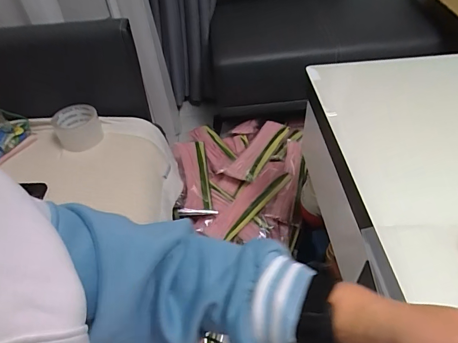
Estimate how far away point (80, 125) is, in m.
0.772
